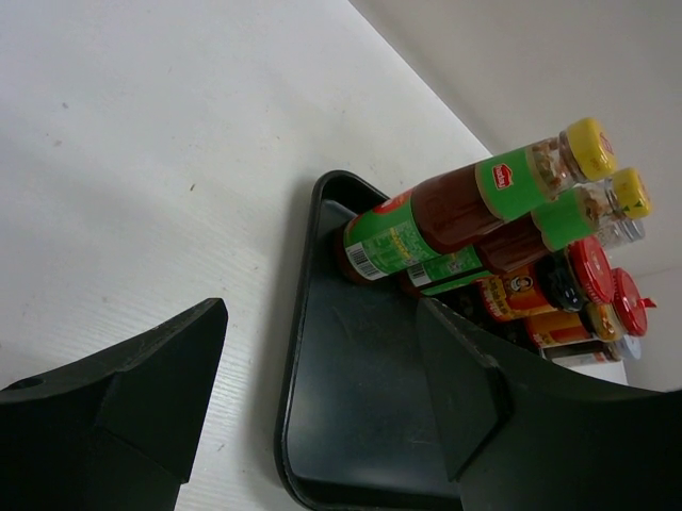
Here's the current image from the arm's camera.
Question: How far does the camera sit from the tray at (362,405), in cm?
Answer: 30.2 cm

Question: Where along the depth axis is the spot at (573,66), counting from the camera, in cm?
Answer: 52.7 cm

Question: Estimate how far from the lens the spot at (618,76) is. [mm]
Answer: 526 mm

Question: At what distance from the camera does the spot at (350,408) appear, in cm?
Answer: 29.3 cm

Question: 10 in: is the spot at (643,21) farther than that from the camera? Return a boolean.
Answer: true

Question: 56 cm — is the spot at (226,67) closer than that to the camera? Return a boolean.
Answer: true

